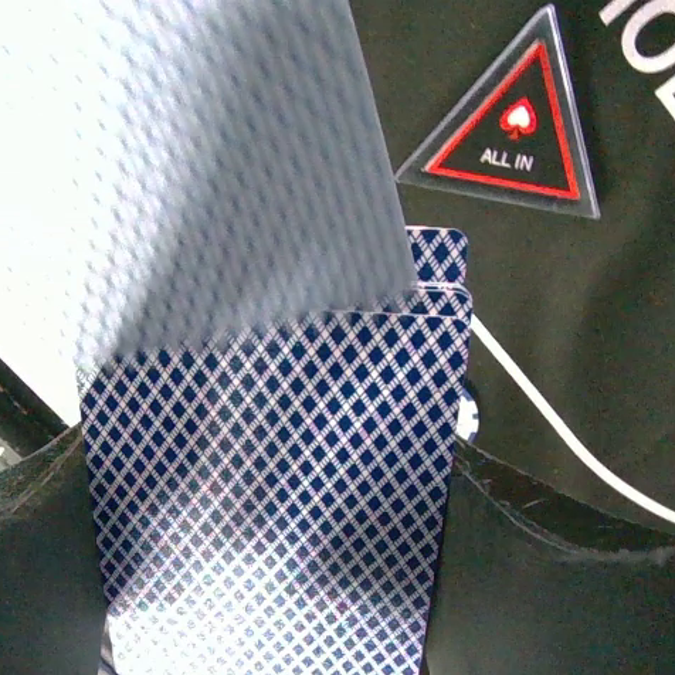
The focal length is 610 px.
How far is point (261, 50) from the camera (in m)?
0.084
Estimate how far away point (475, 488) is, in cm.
9.0
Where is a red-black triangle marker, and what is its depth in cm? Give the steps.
Pixel: (502, 152)
Edges: (422, 145), (575, 111)
Size in the image = √((575 − 422)² + (145 − 111)²) = 157 px
Actual size ≈ 5.1 cm
Distance = focal length × actual size / size in the image = 610 × 5.1 / 157 = 19.8 cm
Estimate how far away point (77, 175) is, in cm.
9.1
